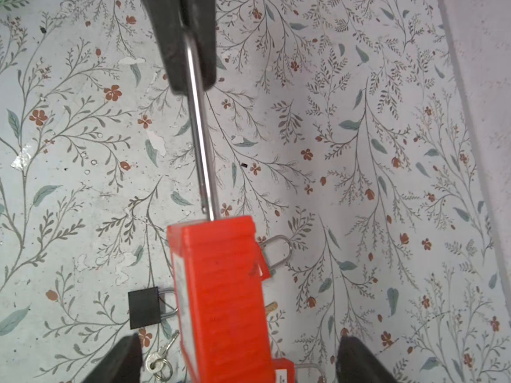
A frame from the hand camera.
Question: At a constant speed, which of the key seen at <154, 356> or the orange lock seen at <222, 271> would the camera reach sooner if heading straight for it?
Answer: the orange lock

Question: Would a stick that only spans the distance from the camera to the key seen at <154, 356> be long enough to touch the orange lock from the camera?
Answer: yes

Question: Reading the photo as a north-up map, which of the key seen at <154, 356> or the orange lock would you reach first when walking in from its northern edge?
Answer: the orange lock

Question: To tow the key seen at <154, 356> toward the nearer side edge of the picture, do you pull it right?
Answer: no

